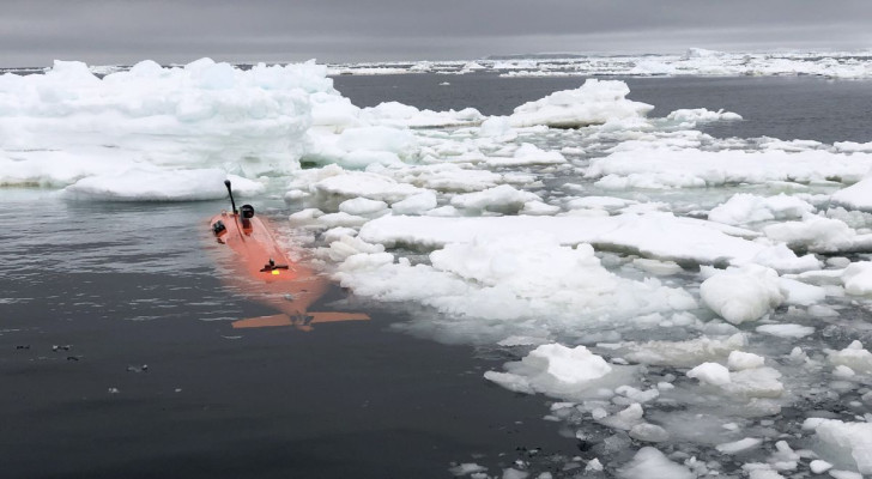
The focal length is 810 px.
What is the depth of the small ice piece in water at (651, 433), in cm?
576.2
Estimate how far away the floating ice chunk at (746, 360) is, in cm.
692.2
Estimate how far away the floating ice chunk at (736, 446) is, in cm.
553.9
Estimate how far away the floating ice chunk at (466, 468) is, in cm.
538.3
